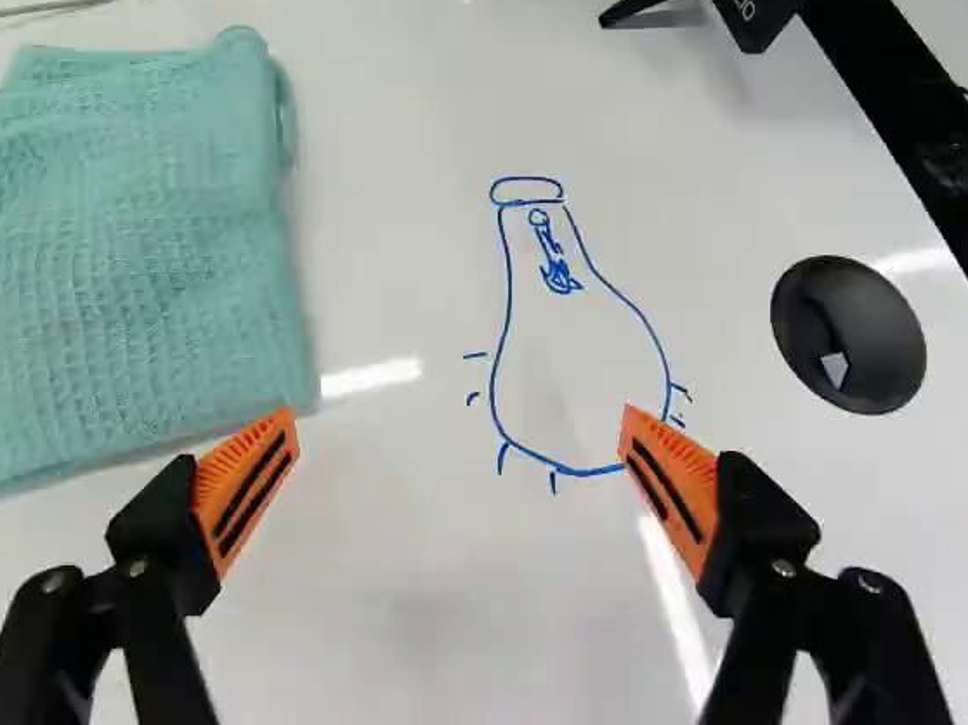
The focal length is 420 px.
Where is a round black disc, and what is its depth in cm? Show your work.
Pixel: (849, 337)
Edge pixels: (786, 271), (911, 396)
Apparent size = √((911 - 786)² + (396 - 271)²) = 177 px
True size ≈ 9.0 cm
Depth = focal length · true size / apparent size = 420 · 9.0 / 177 = 21.4 cm
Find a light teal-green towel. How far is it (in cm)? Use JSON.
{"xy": [113, 259], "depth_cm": 19.3}
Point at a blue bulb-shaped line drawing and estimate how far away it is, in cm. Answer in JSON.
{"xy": [510, 300], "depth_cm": 22.3}
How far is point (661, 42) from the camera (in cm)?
28.4
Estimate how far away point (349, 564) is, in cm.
18.2
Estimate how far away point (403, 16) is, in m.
0.281
